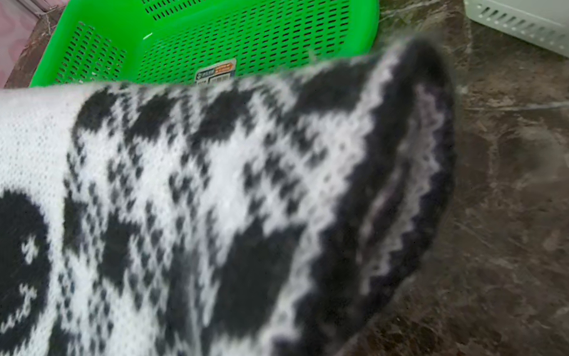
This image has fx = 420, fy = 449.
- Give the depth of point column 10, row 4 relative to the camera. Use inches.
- 30.1 inches
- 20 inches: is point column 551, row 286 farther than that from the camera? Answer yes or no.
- no
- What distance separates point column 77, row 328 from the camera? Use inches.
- 5.8 inches
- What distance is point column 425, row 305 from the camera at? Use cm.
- 27.3 centimetres
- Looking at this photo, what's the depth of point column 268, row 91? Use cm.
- 9.6 centimetres
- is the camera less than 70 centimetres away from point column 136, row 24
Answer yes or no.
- yes
